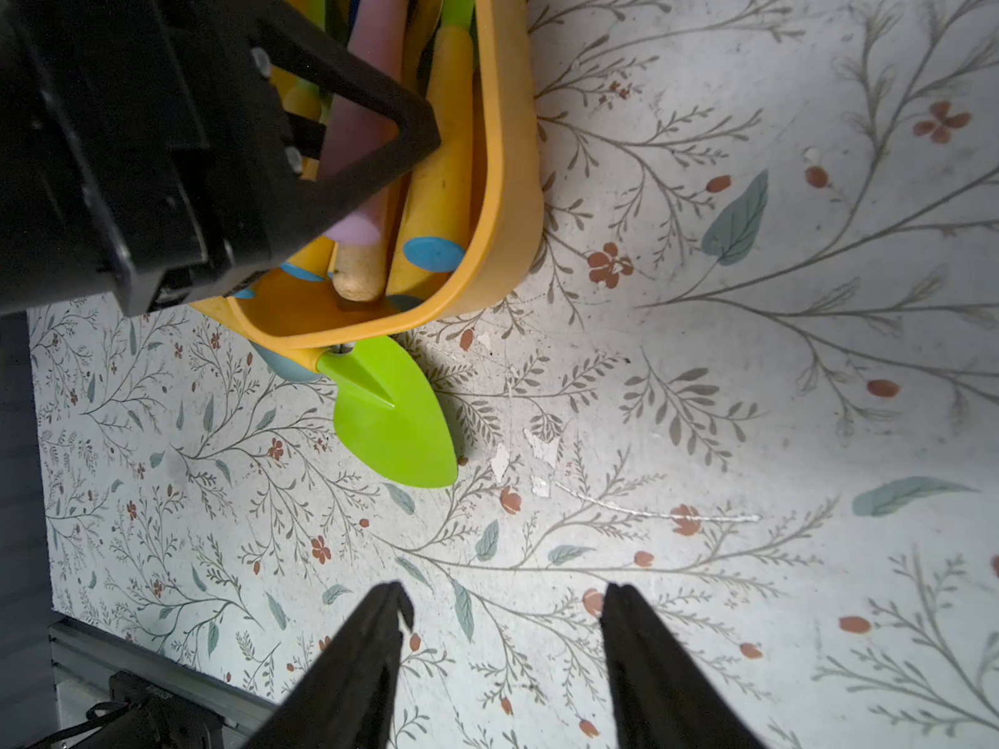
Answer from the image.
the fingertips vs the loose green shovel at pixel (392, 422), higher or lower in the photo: lower
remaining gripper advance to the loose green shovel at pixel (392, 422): 143 mm
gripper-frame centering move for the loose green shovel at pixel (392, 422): 68 mm to the left, 49 mm down
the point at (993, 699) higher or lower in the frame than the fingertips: lower
